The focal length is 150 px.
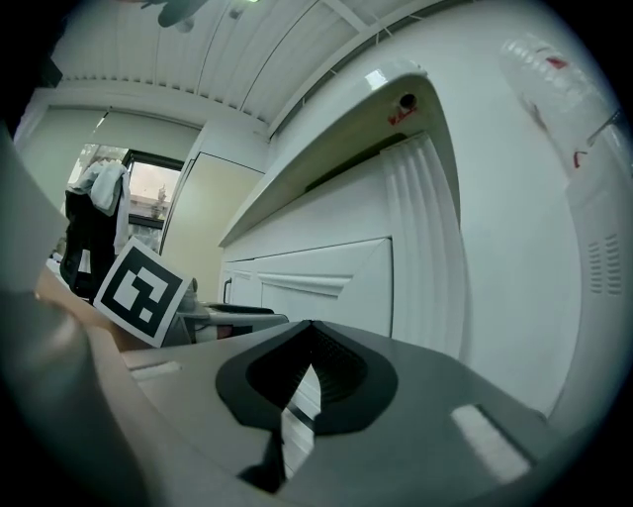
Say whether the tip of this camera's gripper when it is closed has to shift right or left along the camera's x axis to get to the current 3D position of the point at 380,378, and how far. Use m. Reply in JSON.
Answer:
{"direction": "right", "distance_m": 0.032}

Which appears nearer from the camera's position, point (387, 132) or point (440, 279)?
point (440, 279)

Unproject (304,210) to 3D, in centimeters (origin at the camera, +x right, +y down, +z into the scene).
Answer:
(-2.0, -6.3, 22.4)

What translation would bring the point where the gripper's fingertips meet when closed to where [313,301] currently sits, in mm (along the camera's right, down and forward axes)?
(2, 8, 69)

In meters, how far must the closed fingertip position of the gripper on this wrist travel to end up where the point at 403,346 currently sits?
0.067

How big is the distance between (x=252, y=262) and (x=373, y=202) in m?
0.323

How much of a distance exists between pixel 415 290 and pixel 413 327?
0.027m

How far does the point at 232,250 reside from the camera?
1.965 ft

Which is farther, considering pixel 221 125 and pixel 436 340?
pixel 221 125

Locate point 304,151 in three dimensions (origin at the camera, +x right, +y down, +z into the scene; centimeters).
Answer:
(-1.4, -11.2, 14.9)

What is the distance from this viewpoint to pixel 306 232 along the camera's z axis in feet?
0.696

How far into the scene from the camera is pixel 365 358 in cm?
5.9

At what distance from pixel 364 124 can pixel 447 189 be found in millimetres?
90

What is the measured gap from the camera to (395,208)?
0.383 feet

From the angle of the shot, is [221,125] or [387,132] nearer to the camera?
[387,132]

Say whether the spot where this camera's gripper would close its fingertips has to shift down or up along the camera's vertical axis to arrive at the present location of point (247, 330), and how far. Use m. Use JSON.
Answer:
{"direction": "down", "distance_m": 0.034}

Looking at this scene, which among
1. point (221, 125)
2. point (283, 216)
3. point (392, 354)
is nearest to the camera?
point (392, 354)

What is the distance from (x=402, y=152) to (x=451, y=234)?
0.286ft

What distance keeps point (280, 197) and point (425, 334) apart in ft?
0.877

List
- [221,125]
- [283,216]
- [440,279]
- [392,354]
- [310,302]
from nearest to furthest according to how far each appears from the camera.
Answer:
[392,354]
[440,279]
[310,302]
[283,216]
[221,125]

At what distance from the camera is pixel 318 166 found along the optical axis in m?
0.172

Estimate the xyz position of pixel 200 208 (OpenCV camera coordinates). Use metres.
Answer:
(-1.044, -0.384, 1.113)

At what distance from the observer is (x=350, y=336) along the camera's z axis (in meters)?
0.082

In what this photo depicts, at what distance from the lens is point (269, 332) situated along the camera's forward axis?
87 millimetres

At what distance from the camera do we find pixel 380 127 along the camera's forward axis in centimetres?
10.7

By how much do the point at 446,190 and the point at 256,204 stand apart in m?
0.297

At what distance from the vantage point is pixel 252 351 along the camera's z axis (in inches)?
2.54
